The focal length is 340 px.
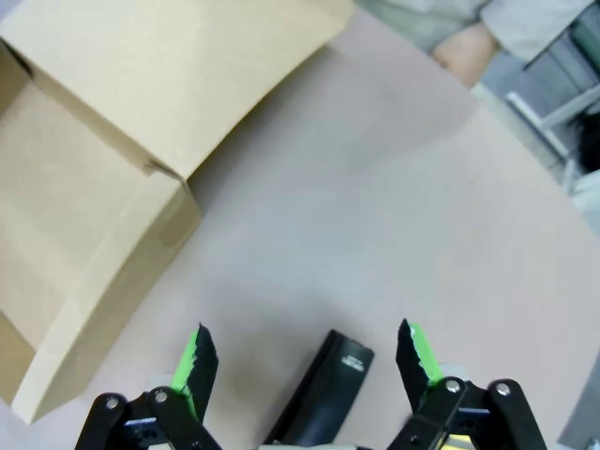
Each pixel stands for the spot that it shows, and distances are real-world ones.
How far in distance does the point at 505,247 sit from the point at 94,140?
394 mm

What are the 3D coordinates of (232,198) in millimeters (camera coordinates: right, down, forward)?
(-53, -28, 262)

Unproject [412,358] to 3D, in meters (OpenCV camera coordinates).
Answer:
(0.041, 0.045, 0.113)

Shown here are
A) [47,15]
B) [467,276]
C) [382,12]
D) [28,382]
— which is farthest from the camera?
[382,12]

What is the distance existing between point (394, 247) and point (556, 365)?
24.9cm

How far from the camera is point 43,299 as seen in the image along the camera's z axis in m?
0.22

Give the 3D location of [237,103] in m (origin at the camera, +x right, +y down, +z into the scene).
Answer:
(-0.037, -0.078, 0.191)

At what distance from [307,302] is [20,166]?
28.9cm

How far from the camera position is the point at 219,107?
18.8 cm

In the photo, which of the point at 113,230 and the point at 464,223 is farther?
the point at 464,223

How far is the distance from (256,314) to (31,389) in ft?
0.56

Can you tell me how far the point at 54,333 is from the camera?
14.6cm

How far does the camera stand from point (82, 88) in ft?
0.56

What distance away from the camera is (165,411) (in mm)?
82

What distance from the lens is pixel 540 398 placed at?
0.905 ft

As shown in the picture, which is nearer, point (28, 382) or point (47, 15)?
point (28, 382)

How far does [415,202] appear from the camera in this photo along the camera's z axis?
0.28 metres

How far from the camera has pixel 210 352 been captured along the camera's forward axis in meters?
0.12

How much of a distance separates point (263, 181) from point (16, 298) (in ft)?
0.80

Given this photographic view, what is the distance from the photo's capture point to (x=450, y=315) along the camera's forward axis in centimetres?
27.4

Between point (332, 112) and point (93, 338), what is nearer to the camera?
point (93, 338)

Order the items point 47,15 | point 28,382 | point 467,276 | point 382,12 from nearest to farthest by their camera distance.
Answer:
1. point 28,382
2. point 47,15
3. point 467,276
4. point 382,12

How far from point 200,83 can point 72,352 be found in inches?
6.90
